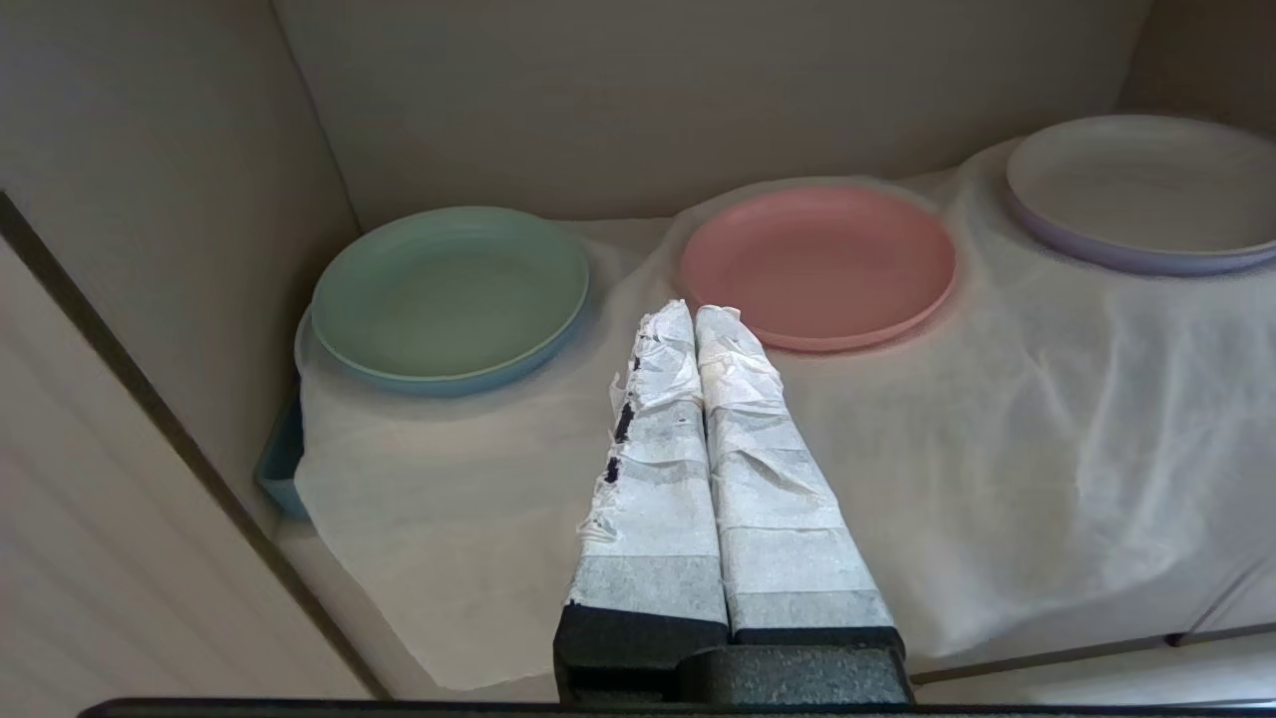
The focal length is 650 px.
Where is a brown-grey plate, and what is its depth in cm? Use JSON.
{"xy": [1146, 189], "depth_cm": 51.5}
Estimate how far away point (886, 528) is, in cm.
45.7
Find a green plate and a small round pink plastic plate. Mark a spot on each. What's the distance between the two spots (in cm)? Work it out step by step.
Green plate: at (449, 289), depth: about 49.9 cm
Small round pink plastic plate: at (817, 265), depth: about 50.1 cm
Gap across the image: about 28.6 cm
Depth gap = 50.1 - 49.9 = 0.2 cm
Distance = sqrt(gap across the image^2 + depth gap^2) = sqrt(28.6^2 + 0.2^2) = 28.6 cm
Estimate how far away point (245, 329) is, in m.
0.41
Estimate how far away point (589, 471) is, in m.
0.41
